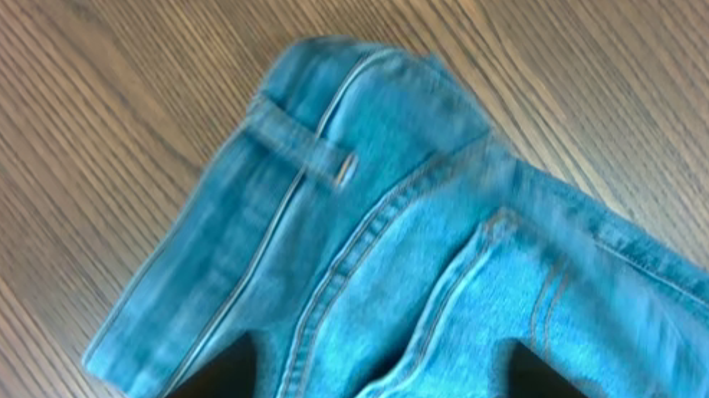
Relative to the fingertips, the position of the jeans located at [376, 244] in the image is higher.
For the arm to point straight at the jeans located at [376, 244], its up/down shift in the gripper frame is 0.04m down.
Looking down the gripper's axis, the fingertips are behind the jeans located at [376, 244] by 0.11m.
